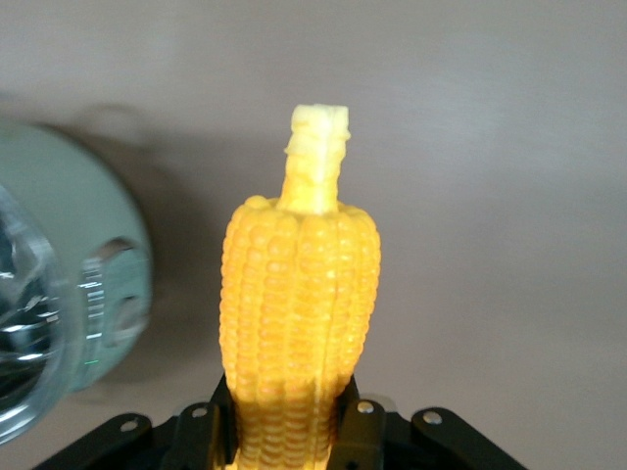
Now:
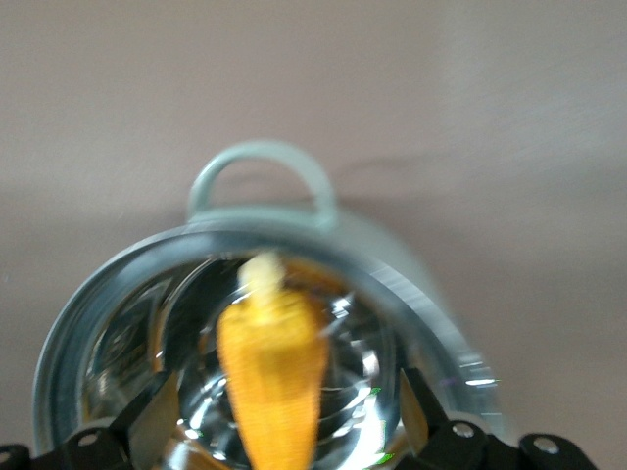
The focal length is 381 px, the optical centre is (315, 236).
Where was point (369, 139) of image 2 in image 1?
[107, 82]
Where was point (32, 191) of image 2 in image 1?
out of view
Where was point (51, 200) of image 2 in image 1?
out of view
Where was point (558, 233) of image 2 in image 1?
[250, 192]
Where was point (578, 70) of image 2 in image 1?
[275, 63]
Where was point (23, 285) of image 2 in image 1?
out of view
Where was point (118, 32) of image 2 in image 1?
out of view
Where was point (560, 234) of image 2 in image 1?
[251, 193]
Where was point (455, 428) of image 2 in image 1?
on the gripper
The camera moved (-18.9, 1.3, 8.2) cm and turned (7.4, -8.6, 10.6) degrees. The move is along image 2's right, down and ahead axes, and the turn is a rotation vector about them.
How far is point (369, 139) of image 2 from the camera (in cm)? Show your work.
Same point in image 1: (107, 82)
Lens distortion: small
Without the rotation = (107, 82) rotated by (-7.4, 8.6, -10.6) degrees = (164, 176)
Disparity in x = 164 - 369 = -205 px
Pixels from centre = 164 - 315 = -151 px
Depth = (focal length · move right - pixels from centre · move ahead) / disparity = (381 · (-18.9) - (-151) · 8.2) / (-205) = (-7200.9 - (-1238.2)) / (-205) = -5962.7 / (-205) = 29.1 cm
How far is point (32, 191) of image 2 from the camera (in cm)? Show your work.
Same point in image 1: out of view, so can't triangulate
Depth ≈ 32.6 cm
